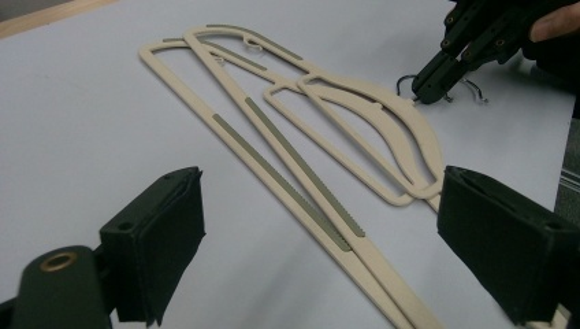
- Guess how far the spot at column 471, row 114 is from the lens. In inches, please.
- Approx. 10.3 inches
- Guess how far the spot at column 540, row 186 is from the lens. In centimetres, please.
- Approx. 21.3 centimetres
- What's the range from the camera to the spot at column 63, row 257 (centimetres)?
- Approx. 6.4 centimetres
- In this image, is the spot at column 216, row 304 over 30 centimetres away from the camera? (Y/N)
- N
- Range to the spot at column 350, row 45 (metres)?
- Approx. 0.329 metres
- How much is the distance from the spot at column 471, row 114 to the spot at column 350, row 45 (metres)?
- Approx. 0.144 metres
